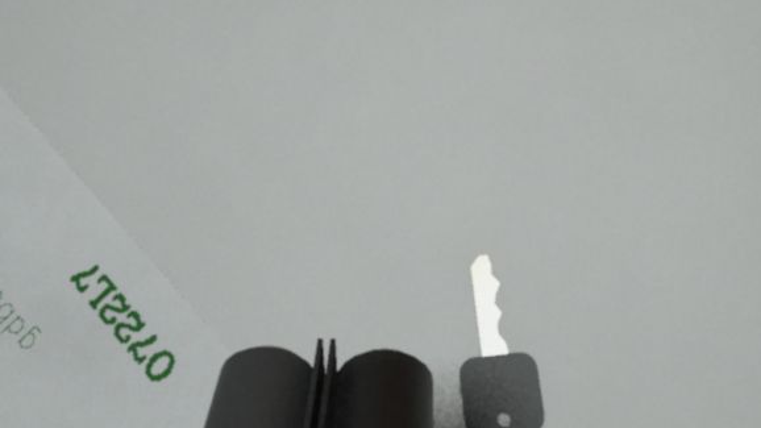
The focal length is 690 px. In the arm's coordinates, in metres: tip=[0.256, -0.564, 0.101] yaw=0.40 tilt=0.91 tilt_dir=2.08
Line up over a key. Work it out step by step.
Key: pixel (498, 373)
Spot straight below the gripper: (425, 386)
Offset right in the image ≈ 0.022 m
Offset up in the image ≈ 0.004 m
Image right, in the arm's axes = (cos(yaw), sin(yaw)) = (cos(0.40), sin(0.40)) = (0.921, 0.389)
Image up, in the arm's axes = (-sin(yaw), cos(yaw)) = (-0.389, 0.921)
Move = offset right × image right + offset up × image up = 0.022 × (0.921, 0.389) + 0.004 × (-0.389, 0.921) = (0.019, 0.012) m
New position = tip + move = (0.256, -0.564) + (0.019, 0.012) = (0.275, -0.552) m
Length of the move = √(0.019² + 0.012²) = 0.022 m
Already lined up (within 0.02 m)? 0.022 ≥ 0.02, so no
